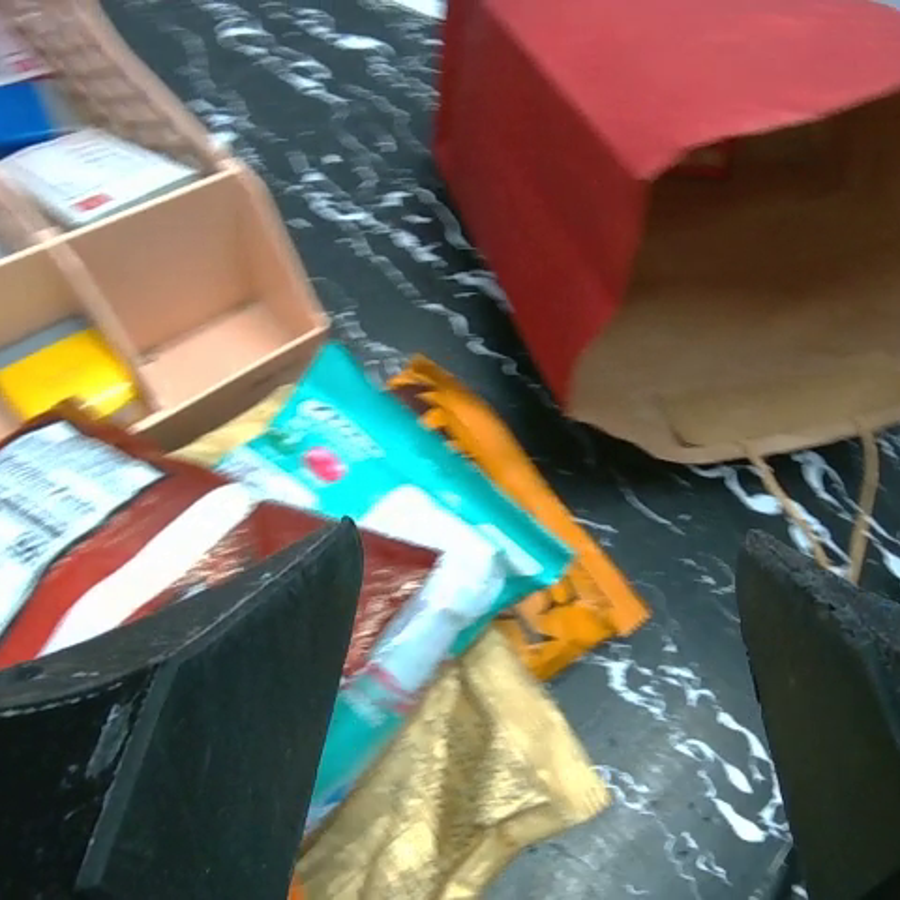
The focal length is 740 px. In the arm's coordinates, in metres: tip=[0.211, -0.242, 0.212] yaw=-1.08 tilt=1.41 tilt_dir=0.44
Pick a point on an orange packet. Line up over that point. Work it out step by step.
Orange packet: pixel (593, 608)
Where the gripper would land: (438, 700)
Error right in the image ≈ 0.069 m
Error up in the image ≈ 0.049 m
Image right, in the arm's axes = (cos(yaw), sin(yaw)) = (cos(-1.08), sin(-1.08)) = (0.471, -0.882)
Image up, in the arm's axes = (-sin(yaw), cos(yaw)) = (0.882, 0.471)
Move = error right × image right + error up × image up = 0.069 × (0.471, -0.882) + 0.049 × (0.882, 0.471) = (0.076, -0.038) m
Target = tip + move = (0.211, -0.242) + (0.076, -0.038) = (0.287, -0.280) m
Length of the move = √(0.076² + (-0.038)²) = 0.085 m
Already lined up (within 0.02 m)? 0.085 ≥ 0.02, so no
